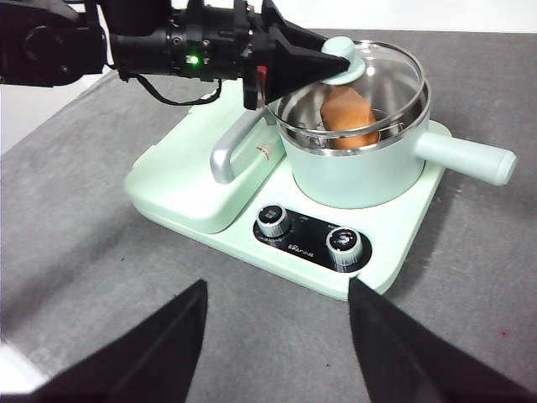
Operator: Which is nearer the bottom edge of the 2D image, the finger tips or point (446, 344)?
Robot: Point (446, 344) is closer to the bottom edge than the finger tips.
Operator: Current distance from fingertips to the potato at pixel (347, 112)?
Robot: 29.3 centimeters, roughly.
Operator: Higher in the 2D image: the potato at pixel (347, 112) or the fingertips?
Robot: In the 2D image, the potato at pixel (347, 112) appears higher than the fingertips.
